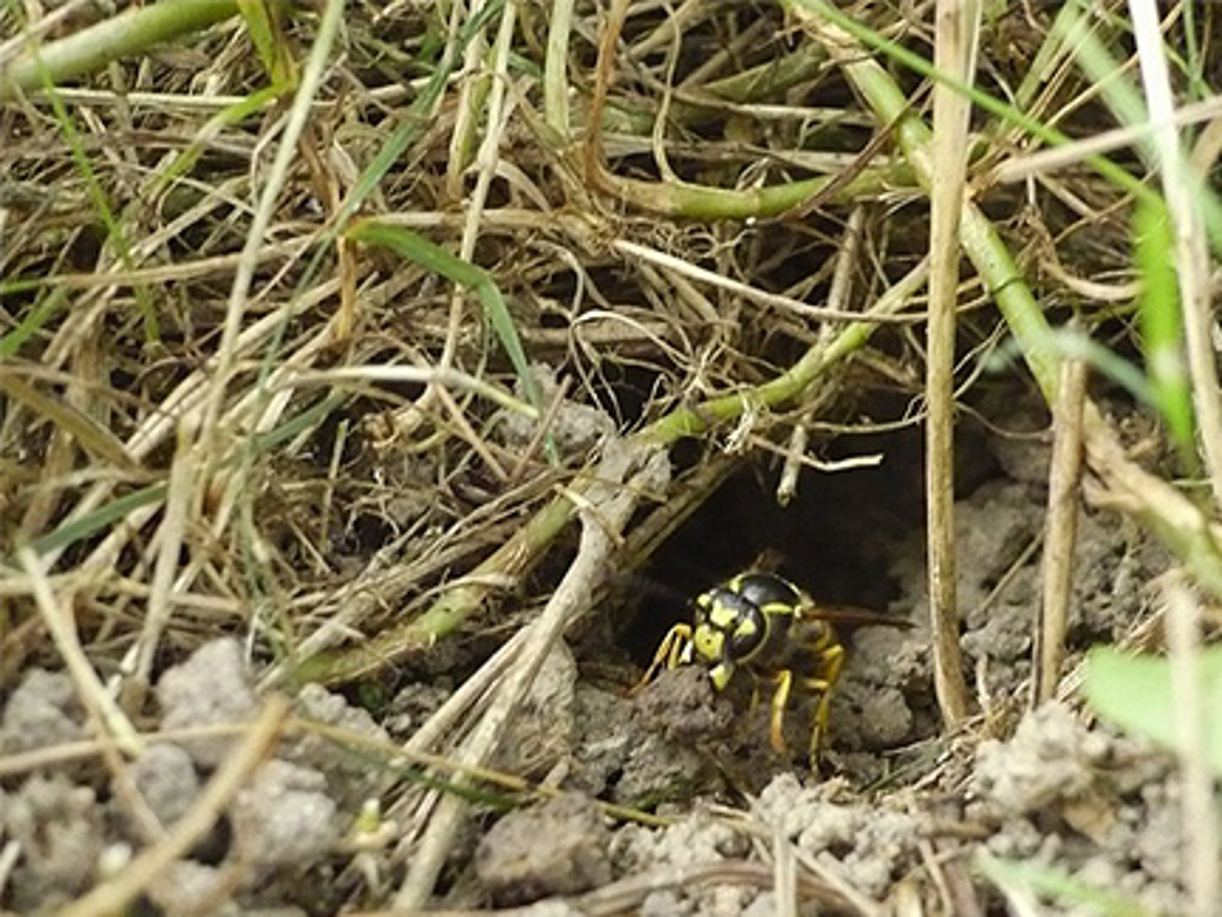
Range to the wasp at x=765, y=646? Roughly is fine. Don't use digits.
Nine inches.
